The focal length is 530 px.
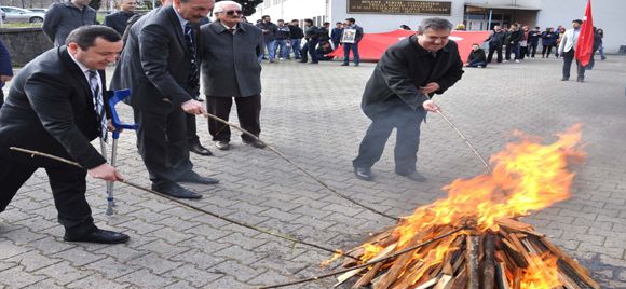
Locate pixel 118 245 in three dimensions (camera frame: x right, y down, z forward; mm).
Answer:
(-1439, 746, 3948)

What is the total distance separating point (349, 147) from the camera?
7.13m

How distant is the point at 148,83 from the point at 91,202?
119cm

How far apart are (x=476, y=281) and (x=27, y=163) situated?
3027 millimetres

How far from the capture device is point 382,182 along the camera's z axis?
5578mm

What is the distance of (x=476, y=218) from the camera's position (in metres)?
3.31

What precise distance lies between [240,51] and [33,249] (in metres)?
3.51

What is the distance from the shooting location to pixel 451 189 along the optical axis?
419 centimetres

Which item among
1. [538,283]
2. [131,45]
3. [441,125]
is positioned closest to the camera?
[538,283]

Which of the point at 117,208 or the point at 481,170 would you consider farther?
the point at 481,170

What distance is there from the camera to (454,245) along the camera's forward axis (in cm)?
315

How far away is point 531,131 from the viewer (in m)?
8.21

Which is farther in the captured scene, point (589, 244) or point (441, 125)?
point (441, 125)

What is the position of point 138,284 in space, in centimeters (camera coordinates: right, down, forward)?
(-110, 88, 337)

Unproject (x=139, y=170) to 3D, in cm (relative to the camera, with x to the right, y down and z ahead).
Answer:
(-190, 29, 585)

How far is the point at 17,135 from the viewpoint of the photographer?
357 cm

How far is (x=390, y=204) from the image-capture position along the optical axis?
193 inches

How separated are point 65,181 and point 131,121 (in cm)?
479

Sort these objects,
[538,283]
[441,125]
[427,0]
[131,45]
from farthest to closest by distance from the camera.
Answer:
[427,0]
[441,125]
[131,45]
[538,283]

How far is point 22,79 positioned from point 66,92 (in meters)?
0.35

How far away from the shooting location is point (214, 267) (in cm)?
360

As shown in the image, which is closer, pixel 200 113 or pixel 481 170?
pixel 200 113

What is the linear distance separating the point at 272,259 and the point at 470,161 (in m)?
3.56
